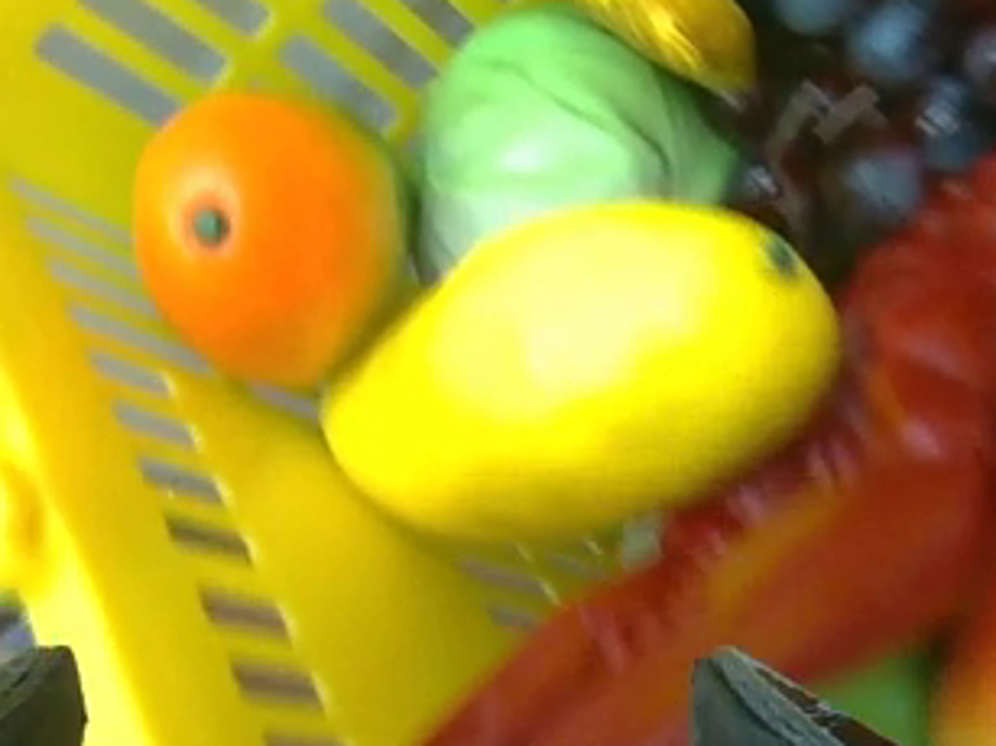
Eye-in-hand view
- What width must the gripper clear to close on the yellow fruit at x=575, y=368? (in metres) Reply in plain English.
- I'd put it at 0.060 m.
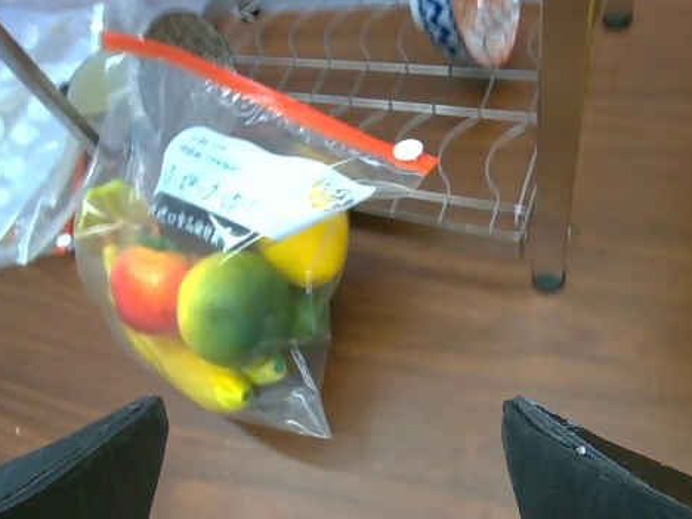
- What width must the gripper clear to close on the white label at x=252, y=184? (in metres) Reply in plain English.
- I'd put it at 0.047 m.
